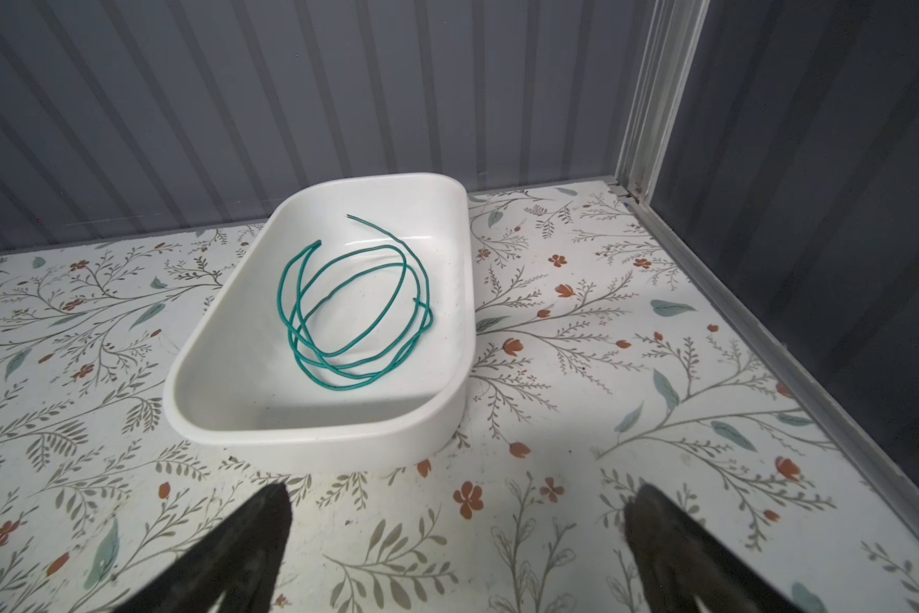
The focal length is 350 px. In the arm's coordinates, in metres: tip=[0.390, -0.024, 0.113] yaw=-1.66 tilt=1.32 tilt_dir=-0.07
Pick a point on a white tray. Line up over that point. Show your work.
White tray: pixel (325, 432)
Going straight down, the gripper lands at: (468, 599)
Offset right in the image ~ -0.059 m
Offset up in the image ~ 0.043 m
Image right, in the arm's axes = (cos(yaw), sin(yaw)) = (cos(-1.66), sin(-1.66)) = (-0.089, -0.996)
Image up, in the arm's axes = (-sin(yaw), cos(yaw)) = (0.996, -0.089)
Move = offset right * image right + offset up * image up = -0.059 * (-0.089, -0.996) + 0.043 * (0.996, -0.089) = (0.048, 0.055) m
New position = tip + move = (0.390, -0.024) + (0.048, 0.055) = (0.438, 0.031) m
Distance to move = sqrt(0.048**2 + 0.055**2) = 0.073 m
Already lined up (within 0.02 m)? 0.073 >= 0.02, so no
